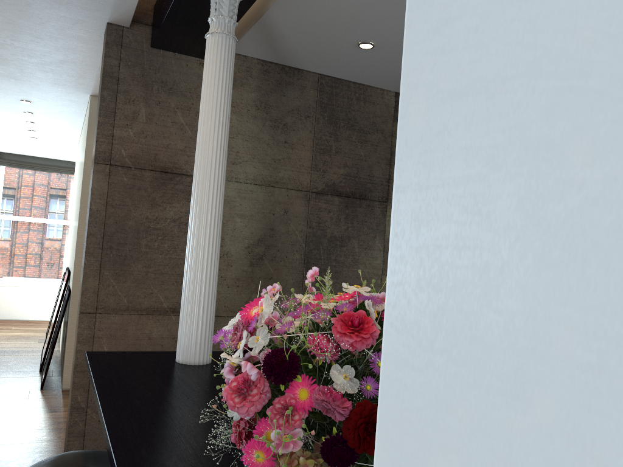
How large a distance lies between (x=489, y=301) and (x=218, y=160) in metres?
2.54

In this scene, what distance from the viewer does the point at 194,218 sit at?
8.84 feet

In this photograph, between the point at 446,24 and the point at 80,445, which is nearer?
the point at 446,24

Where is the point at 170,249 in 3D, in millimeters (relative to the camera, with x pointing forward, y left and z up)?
(3836, 1006, -115)

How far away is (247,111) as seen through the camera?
409 centimetres

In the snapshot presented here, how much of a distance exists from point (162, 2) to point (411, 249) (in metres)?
3.59

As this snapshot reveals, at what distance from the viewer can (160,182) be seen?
3.81 meters

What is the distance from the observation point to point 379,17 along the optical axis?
3292 millimetres

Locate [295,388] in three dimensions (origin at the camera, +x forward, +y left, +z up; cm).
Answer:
(106, 3, -30)

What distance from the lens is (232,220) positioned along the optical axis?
4.03 metres

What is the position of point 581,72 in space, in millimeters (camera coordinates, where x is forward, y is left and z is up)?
(231, -115, 69)

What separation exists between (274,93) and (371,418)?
11.6 ft

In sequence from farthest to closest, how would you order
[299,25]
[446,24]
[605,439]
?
[299,25] → [446,24] → [605,439]

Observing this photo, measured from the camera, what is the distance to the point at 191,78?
391cm

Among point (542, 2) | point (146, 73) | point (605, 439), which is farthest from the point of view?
point (146, 73)

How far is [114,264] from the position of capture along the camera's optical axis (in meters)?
3.68

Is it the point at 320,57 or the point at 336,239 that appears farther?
the point at 336,239

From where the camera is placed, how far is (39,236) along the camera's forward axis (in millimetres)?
10071

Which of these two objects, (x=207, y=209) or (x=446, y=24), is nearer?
(x=446, y=24)

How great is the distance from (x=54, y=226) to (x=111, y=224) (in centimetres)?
739

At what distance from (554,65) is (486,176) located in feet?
0.20

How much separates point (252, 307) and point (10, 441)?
12.1 feet

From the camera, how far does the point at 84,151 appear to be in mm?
5560
